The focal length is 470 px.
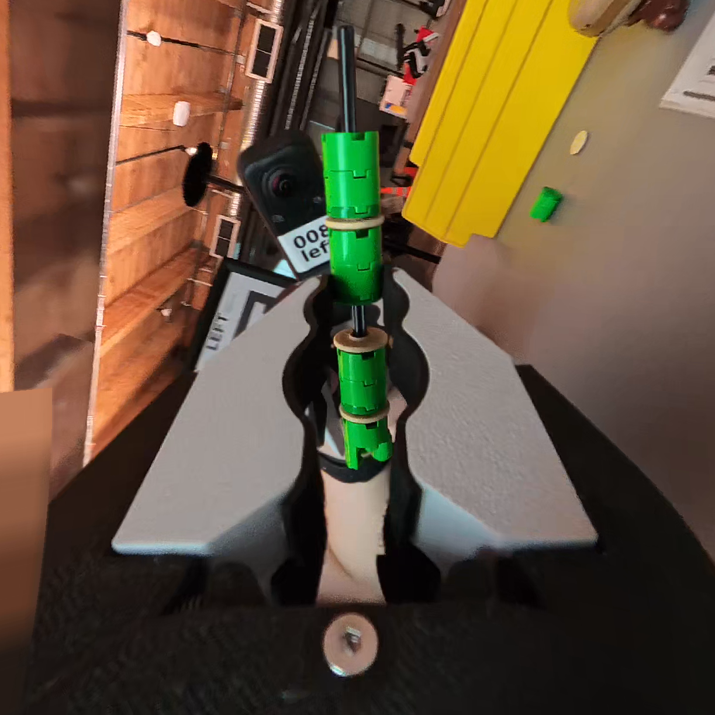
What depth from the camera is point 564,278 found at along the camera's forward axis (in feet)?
1.00

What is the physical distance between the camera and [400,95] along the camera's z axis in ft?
12.83

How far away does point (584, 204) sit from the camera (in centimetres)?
30.7

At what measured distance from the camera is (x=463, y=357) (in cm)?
9.8

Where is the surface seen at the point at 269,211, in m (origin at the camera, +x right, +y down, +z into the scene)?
(-0.049, -0.085, 0.263)

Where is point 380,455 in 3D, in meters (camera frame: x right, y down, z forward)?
(0.009, 0.033, 0.170)

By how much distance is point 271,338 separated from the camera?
4.12 inches

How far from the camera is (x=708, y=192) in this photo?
0.20 meters

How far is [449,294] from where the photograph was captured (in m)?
0.61

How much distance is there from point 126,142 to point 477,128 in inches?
214.56

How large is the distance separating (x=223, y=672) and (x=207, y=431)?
0.127 ft

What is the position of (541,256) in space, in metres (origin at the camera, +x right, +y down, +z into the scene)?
(0.141, -0.079, 0.354)

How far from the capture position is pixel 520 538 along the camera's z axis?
0.220 feet

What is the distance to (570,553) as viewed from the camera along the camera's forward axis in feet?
0.21
